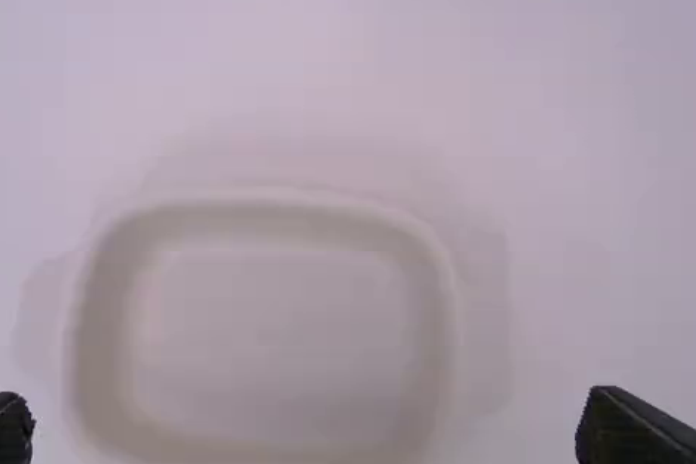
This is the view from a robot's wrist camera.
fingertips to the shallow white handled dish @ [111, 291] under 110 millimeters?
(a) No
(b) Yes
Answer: a
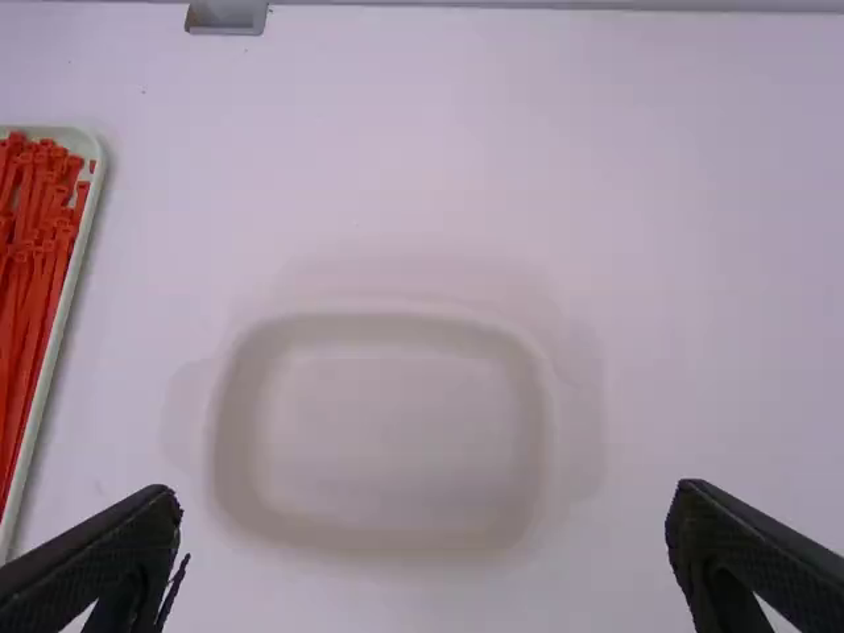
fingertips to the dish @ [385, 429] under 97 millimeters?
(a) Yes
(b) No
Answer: b
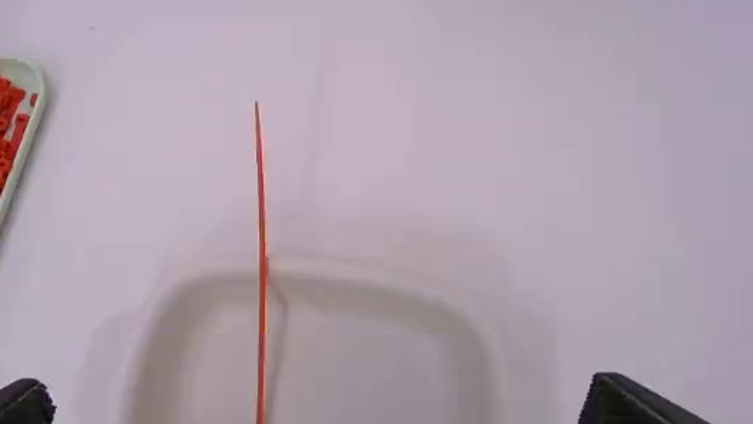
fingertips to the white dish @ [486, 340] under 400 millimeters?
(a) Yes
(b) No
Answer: a
